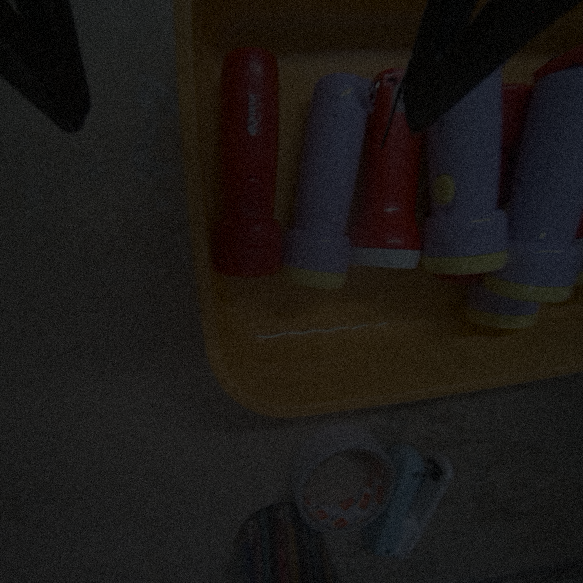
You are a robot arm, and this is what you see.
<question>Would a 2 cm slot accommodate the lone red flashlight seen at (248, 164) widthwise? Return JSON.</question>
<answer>{"estimate": false}</answer>
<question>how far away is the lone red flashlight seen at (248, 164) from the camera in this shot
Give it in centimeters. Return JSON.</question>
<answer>{"estimate_cm": 19.3}</answer>
